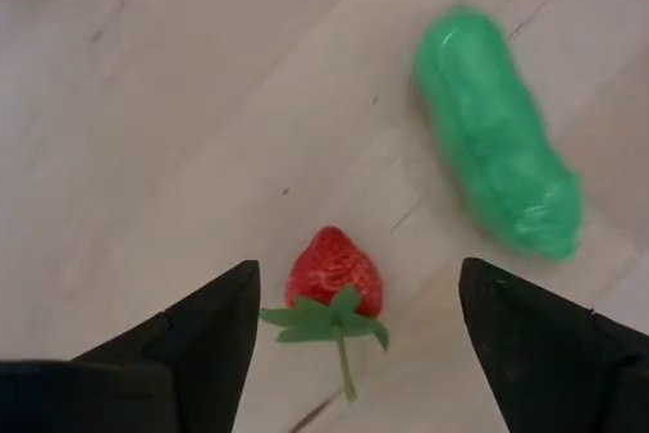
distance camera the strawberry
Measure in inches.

Around 4.9 in

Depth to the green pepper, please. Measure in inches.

Around 4.8 in

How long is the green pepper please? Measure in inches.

Around 3.4 in

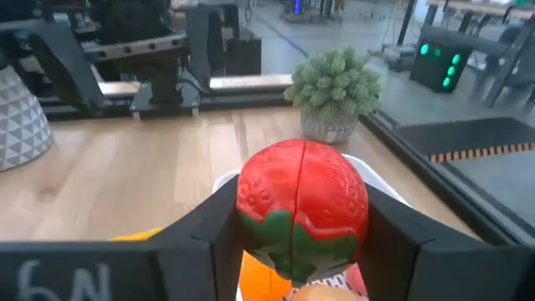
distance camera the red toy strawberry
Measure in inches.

Around 2.8 in

